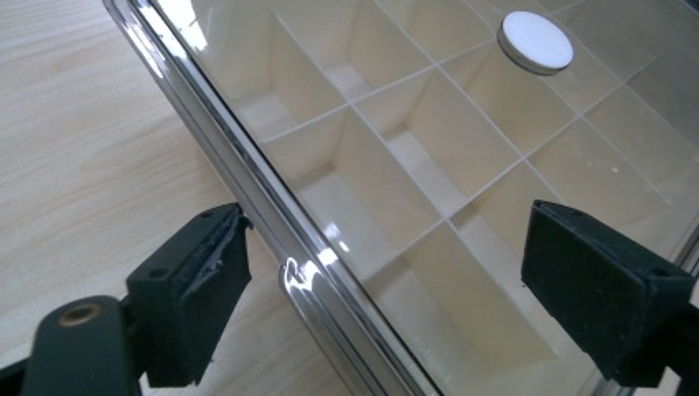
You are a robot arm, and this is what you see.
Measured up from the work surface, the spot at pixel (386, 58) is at 2.5 cm.
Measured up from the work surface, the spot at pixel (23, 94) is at 0.0 cm.
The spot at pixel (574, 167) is 2.3 cm above the work surface.
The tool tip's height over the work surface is 6.4 cm.
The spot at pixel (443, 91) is 3.8 cm above the work surface.
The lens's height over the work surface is 16.5 cm.
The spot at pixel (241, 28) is 4.1 cm above the work surface.
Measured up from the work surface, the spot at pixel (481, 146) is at 3.3 cm.
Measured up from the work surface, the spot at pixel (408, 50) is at 3.9 cm.
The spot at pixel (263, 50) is 2.7 cm above the work surface.
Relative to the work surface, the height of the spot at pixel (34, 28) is 0.0 cm.
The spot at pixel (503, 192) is 2.4 cm above the work surface.
